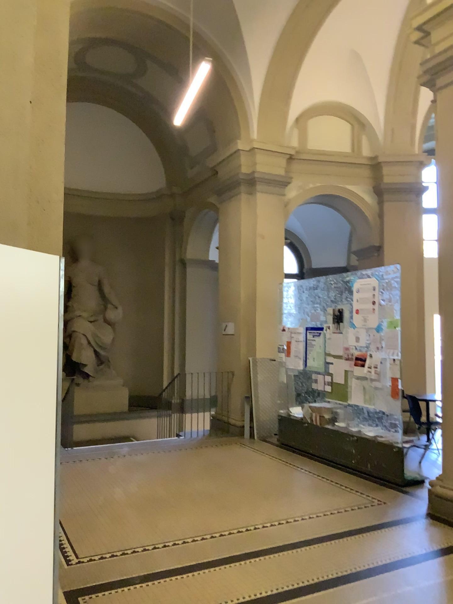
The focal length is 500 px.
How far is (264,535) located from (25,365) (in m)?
2.93

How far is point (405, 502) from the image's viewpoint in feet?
15.8

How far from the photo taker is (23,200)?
95.7 inches

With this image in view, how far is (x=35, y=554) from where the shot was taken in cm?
193

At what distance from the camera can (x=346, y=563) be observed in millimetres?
3574

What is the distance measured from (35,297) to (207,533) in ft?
9.57

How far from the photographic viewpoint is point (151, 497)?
4910mm

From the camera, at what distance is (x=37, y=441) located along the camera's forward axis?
6.41 feet

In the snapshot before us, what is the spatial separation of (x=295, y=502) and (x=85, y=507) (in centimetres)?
198

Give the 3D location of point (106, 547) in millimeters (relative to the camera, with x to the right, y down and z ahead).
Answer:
(-885, 1869, 3734)

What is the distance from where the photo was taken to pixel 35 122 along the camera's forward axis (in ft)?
8.41

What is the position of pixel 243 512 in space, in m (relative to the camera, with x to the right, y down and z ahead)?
(0.16, 1.97, 4.58)

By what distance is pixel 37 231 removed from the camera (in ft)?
8.11

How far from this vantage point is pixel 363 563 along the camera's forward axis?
141 inches

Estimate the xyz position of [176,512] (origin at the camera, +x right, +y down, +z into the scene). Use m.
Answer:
(-0.44, 1.95, 4.53)
